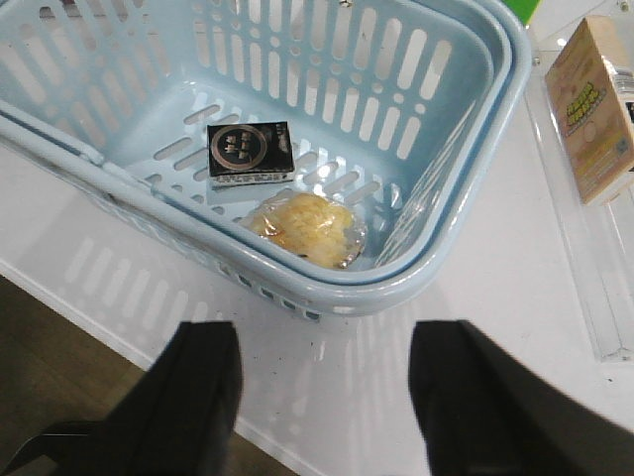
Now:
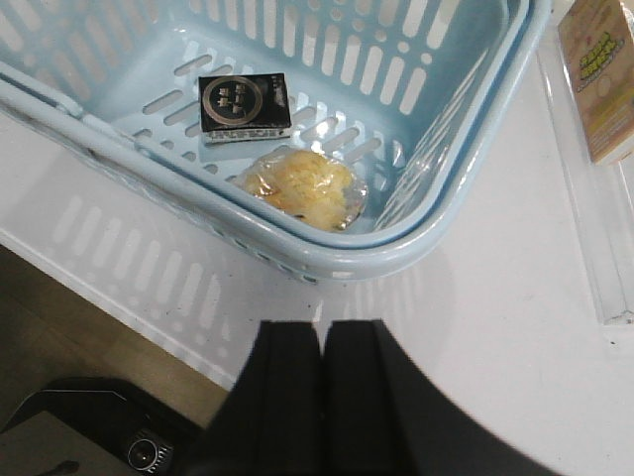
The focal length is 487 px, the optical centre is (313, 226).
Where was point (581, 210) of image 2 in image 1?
[573, 250]
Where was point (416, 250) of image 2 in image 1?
[411, 286]
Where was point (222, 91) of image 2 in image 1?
[229, 139]
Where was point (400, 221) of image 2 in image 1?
[397, 259]
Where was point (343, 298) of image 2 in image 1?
[345, 336]
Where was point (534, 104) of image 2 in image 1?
[525, 149]
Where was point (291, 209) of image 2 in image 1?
[295, 249]
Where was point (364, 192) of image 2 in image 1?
[363, 233]
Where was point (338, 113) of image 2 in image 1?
[338, 158]
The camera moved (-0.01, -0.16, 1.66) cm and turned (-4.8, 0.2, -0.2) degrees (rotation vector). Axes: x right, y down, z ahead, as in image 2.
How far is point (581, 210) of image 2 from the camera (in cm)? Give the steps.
In image 1: (573, 250)
Lens distortion: small
With the camera's turn undone = (573, 250) rotated by (4.8, -0.2, 0.2) degrees = (571, 210)
Parallax in x = 571 − 581 = -10 px
Pixels from centre = 571 − 313 = 258 px
Depth = (focal length × move right − pixels from centre × move ahead) ÷ parallax = (487 × (-0.01) − 258 × 1.66) ÷ (-10) = (-4.87 − 428.28) ÷ (-10) = -433.15 ÷ (-10) = 43.3 cm
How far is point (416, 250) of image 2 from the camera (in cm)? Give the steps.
In image 1: (411, 286)
Lens distortion: small
With the camera's turn undone = (411, 286) rotated by (4.8, -0.2, 0.2) degrees = (408, 245)
Parallax in x = 408 − 416 = -8 px, too small to triangulate
Depth ≈ 21.0 cm
